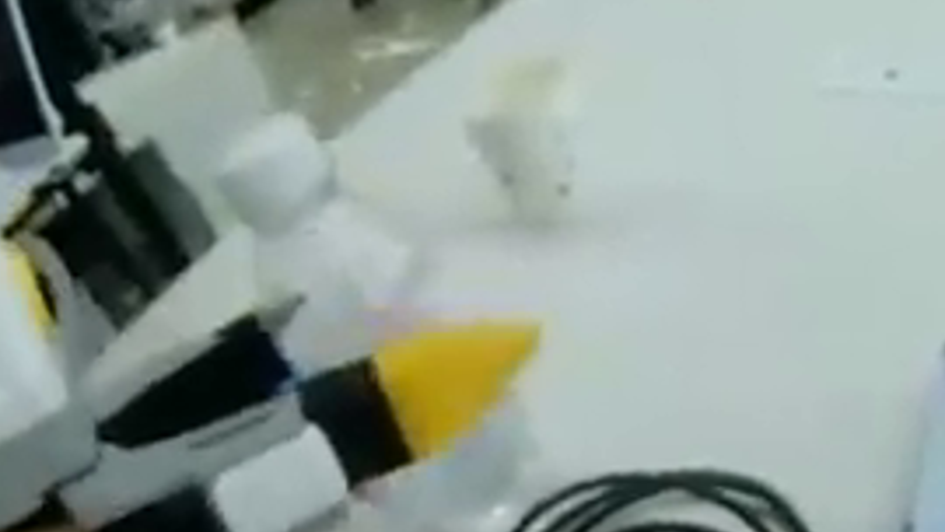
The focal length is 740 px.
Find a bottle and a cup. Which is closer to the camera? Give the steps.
Bottle: at (330, 260), depth ≈ 21.9 cm
Cup: at (526, 127), depth ≈ 39.8 cm
Compare the depths: 21.9 < 39.8
Closer: bottle
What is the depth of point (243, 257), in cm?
59.1
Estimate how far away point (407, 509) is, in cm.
30.4
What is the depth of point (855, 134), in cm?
38.5
